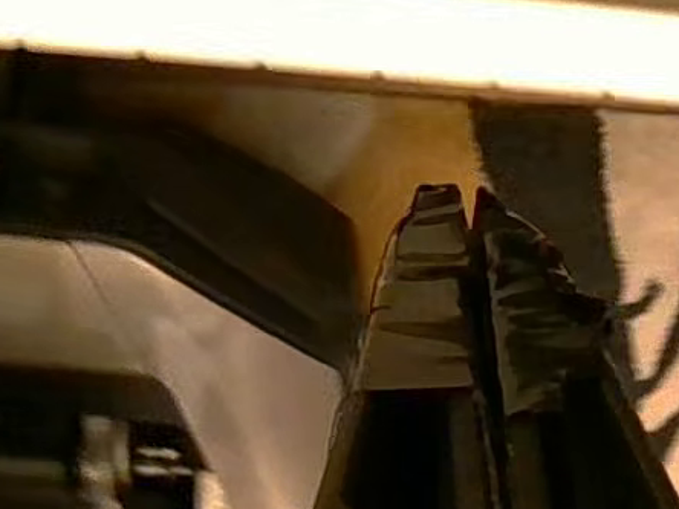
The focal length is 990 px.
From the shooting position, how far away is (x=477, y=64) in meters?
0.19

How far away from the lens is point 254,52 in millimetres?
184

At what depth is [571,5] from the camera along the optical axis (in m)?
0.18

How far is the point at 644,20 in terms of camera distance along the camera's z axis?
0.594ft

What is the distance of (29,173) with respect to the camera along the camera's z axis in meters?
0.43

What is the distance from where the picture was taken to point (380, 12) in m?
0.18
